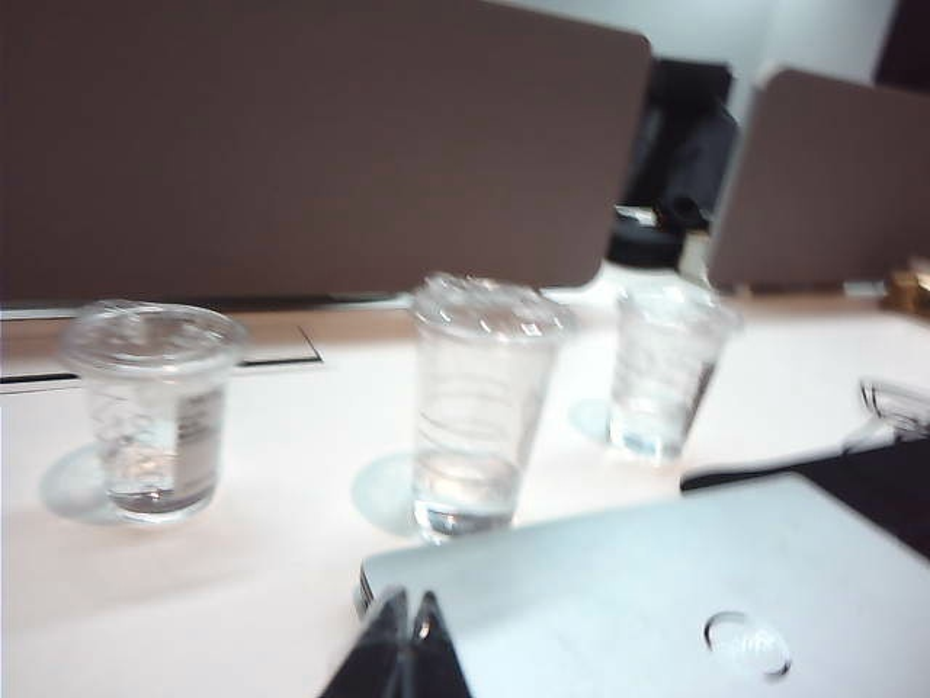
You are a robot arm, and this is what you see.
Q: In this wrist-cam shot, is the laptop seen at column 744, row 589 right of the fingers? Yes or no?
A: Yes
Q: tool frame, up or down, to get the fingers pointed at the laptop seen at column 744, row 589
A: In gripper coordinates, pointing straight at the laptop seen at column 744, row 589 requires the gripper to move down.
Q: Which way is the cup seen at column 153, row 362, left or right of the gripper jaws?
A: The cup seen at column 153, row 362 is positioned to the gripper's left.
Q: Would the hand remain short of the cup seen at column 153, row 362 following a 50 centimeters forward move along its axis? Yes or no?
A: No
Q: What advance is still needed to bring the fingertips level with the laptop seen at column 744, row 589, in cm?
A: Along where the gripper points, the separation between its tips and the laptop seen at column 744, row 589 is 19.2 centimeters.
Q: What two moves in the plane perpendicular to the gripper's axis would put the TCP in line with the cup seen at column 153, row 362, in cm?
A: The sideways and vertical offset from the gripper's axis to the cup seen at column 153, row 362 is 15.6 centimeters to the left and 8.8 centimeters down.
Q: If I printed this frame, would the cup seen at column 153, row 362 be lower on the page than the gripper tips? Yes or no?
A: No.
